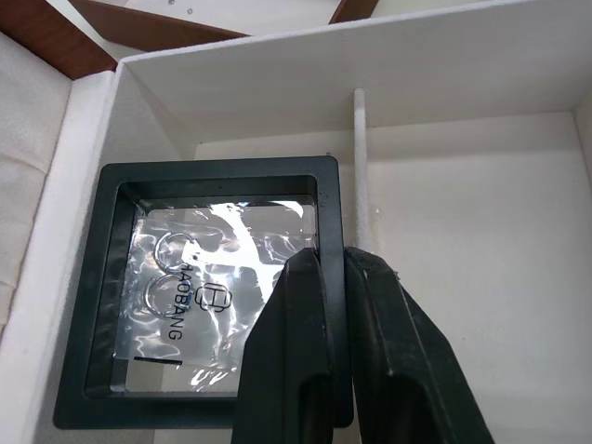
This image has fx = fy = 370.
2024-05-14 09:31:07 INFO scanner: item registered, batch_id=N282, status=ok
Which one is closer up, point <538, 189> or the display case seen at <208, 288>? Closer: the display case seen at <208, 288>
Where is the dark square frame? Inside the white-lined box
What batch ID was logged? The logged batch ID is N282.
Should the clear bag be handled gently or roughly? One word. Gently
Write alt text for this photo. A black gripper holds the edge of a dark square frame with a clear bag in it, inside a white-lined divided box.
